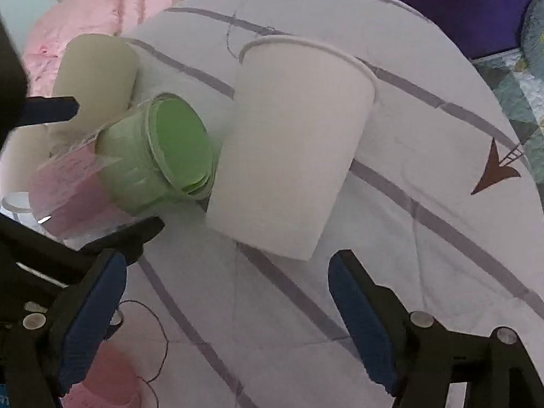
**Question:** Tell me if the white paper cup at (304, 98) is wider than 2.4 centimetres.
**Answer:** Yep.

